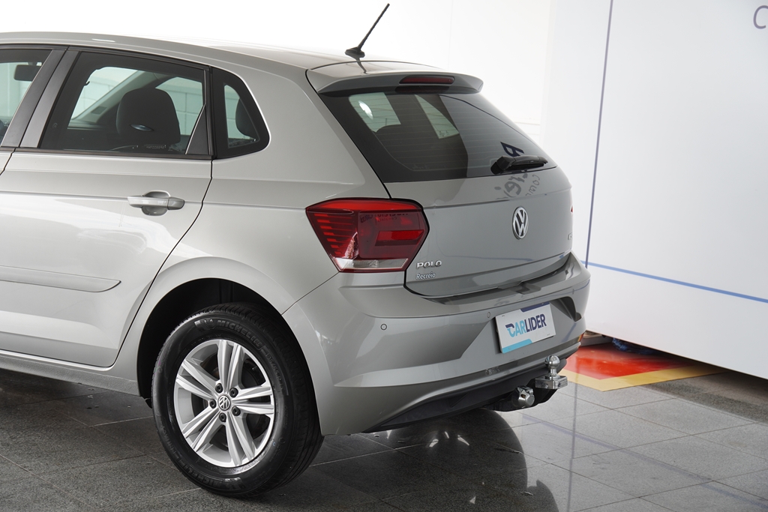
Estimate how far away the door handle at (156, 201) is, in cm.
441.5
